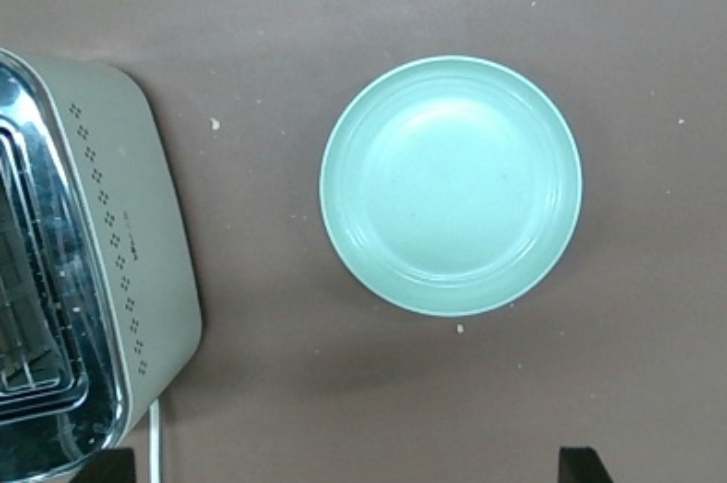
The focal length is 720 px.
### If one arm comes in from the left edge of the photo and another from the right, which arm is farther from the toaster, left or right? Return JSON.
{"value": "right"}

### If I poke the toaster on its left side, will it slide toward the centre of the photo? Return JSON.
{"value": "yes"}

